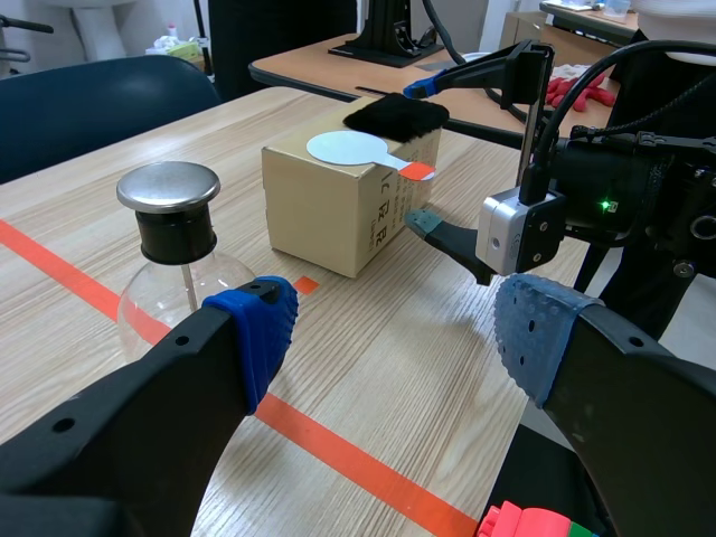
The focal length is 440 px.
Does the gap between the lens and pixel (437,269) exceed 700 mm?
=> no
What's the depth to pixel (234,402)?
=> Its depth is about 108 mm.
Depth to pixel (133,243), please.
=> It's 428 mm away.
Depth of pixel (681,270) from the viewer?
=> 266 mm, roughly.
